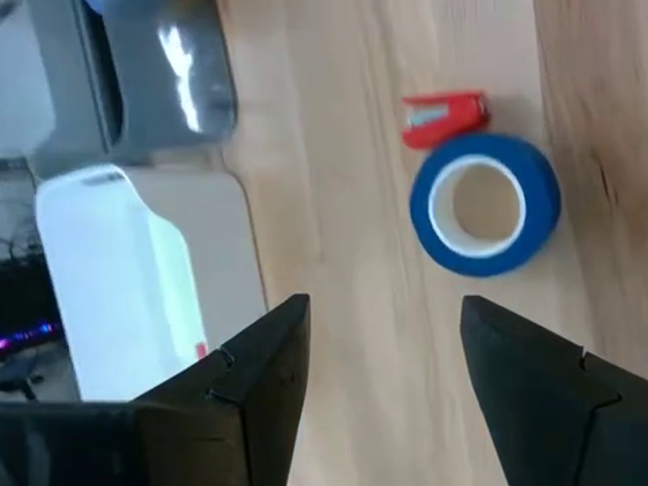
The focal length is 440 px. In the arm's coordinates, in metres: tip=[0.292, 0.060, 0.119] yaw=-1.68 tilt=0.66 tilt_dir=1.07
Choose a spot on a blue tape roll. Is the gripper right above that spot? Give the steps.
Blue tape roll: at (474, 257)
Going straight down, the gripper lands at: (506, 272)
Gap right in the picture ≈ -0.014 m
Gap up in the picture ≈ 0.006 m
Picture right, in the arm's axes = (cos(yaw), sin(yaw)) = (cos(-1.68), sin(-1.68)) = (-0.109, -0.994)
Picture up, in the arm's axes = (-sin(yaw), cos(yaw)) = (0.994, -0.109)
Move = gap right × picture right + gap up × picture up = -0.014 × (-0.109, -0.994) + 0.006 × (0.994, -0.109) = (0.007, 0.013) m
Target = tip + move = (0.292, 0.060) + (0.007, 0.013) = (0.299, 0.073) m
Distance to move = √(0.007² + 0.013²) = 0.015 m
Lined up (within 0.02 m)? 0.015 < 0.02, so yes
